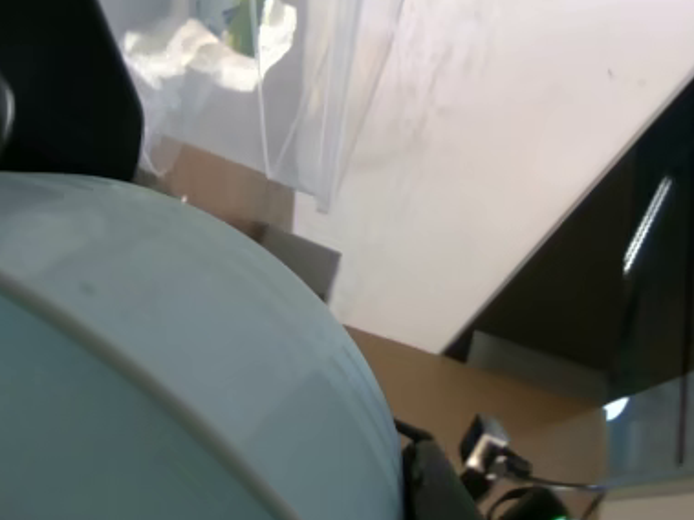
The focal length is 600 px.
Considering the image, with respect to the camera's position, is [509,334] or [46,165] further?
[509,334]

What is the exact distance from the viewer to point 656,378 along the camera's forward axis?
2324 millimetres

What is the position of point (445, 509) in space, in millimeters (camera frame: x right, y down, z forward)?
(12, 29, 68)

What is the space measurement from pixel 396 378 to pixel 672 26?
37.45 inches

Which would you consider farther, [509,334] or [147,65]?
[509,334]

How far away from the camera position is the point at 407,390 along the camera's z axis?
1295 mm

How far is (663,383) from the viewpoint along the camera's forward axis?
2.293m

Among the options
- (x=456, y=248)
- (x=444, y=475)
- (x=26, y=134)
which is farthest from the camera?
(x=456, y=248)

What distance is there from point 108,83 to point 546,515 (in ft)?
1.722

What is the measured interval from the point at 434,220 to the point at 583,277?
53.0 centimetres

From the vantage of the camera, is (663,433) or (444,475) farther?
(663,433)

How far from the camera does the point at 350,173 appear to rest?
81.3 centimetres

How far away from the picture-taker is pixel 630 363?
8.105 feet

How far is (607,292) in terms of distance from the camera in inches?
49.62

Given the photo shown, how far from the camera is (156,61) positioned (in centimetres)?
24.9

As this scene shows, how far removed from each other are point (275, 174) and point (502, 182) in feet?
1.666

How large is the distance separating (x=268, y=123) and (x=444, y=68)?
1.270 feet

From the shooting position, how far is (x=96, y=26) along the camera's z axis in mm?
165

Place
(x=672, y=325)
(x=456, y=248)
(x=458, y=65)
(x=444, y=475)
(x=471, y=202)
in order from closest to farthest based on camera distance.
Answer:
(x=444, y=475)
(x=458, y=65)
(x=471, y=202)
(x=456, y=248)
(x=672, y=325)

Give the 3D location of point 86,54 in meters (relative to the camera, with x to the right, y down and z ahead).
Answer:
(-0.075, -0.060, 0.178)

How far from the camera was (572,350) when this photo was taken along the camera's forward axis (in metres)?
1.493

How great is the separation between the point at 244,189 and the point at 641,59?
387mm

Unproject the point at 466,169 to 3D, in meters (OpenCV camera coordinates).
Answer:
(0.150, -0.114, 0.737)
